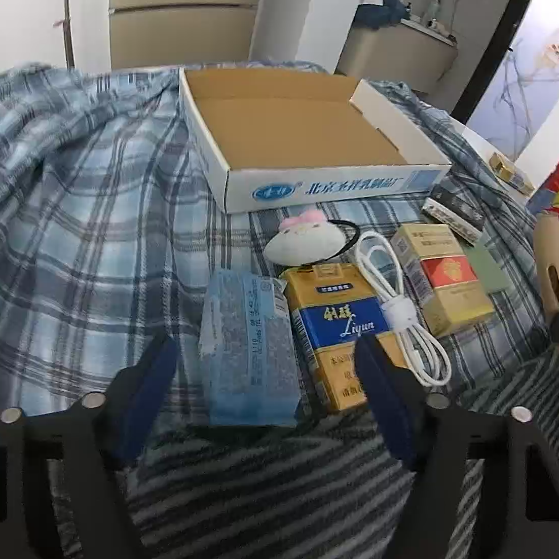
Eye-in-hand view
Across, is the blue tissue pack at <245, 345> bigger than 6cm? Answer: No.
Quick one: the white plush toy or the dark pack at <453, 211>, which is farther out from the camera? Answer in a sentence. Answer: I think the dark pack.
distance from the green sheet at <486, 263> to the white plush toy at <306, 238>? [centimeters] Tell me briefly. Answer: approx 20.3cm
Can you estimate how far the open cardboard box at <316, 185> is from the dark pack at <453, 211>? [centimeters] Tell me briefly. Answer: Just about 13.7cm.
